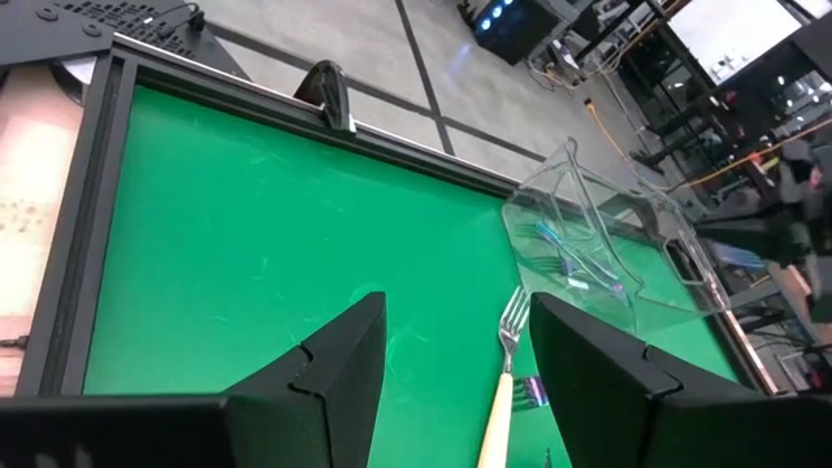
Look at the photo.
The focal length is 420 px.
Figure out whether the tan-handled fork lies left or right of the hand. Answer: right
From the tips of the fingers, how far forward along the approach axis is the tan-handled fork? Answer: ~24.9 centimetres
What's the image-vertical offset of the tan-handled fork from the gripper's line in the wrist camera? Answer: down by 14.5 centimetres
